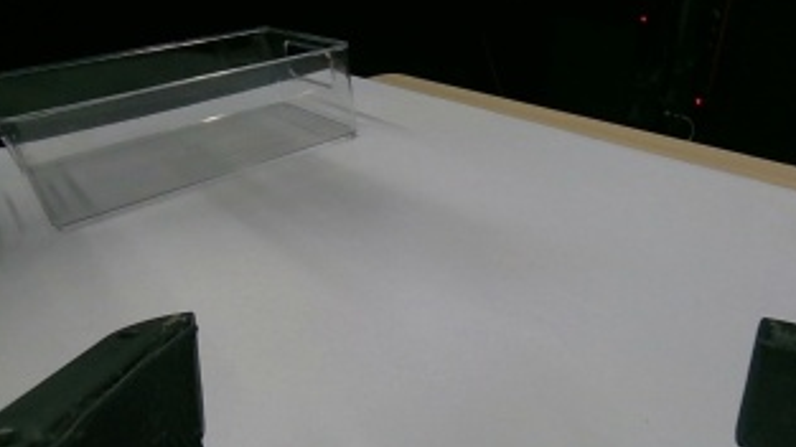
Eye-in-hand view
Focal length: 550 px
How long is the box located at <128, 125>, as best you can tell? Use a full sentence. Answer: The longest visible dimension of the box located at <128, 125> is 250mm.
depth of the box located at <128, 125>
Use a full sentence. Answer: The distance from the camera to the box located at <128, 125> is 365mm.
